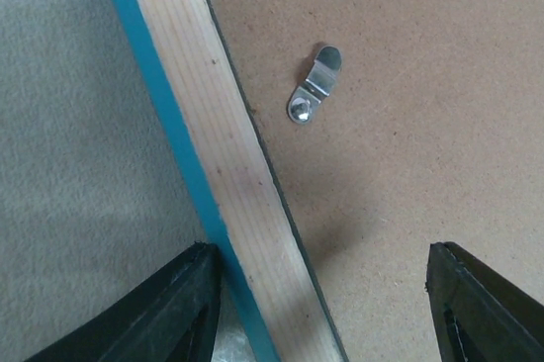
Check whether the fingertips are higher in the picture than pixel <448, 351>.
Yes.
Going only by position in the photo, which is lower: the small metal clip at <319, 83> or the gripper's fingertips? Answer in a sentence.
In the photo, the gripper's fingertips appear lower than the small metal clip at <319, 83>.
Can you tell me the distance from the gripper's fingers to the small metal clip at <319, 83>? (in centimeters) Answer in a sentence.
Right now, the small metal clip at <319, 83> is 5.3 cm from the gripper tips.
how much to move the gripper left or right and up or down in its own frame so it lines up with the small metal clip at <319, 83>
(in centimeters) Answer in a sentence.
In the tool frame, pointing the fingers straight at the small metal clip at <319, 83> calls for a shift of 0.1 cm to the left and 3.3 cm up.
